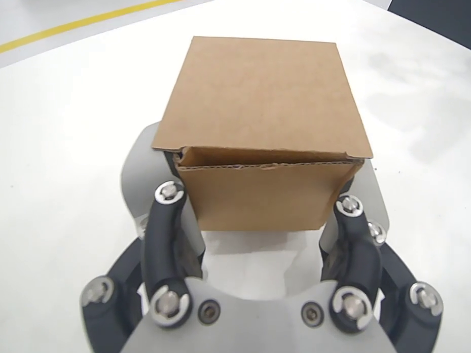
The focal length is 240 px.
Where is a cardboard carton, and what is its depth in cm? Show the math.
Location: (260, 102)
Edge pixels: (155, 133), (366, 134)
Size in pixels = sqrt((366 - 155)**2 + (134 - 133)**2) = 211 px
Real size ~ 8.8 cm
Distance from the camera = focal length * real size / size in pixels = 240 * 8.8 / 211 = 10.0 cm
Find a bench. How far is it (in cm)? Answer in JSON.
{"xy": [44, 177], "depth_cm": 17.7}
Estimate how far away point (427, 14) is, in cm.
80.5
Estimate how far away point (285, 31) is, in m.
0.341
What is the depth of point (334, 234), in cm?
9.1
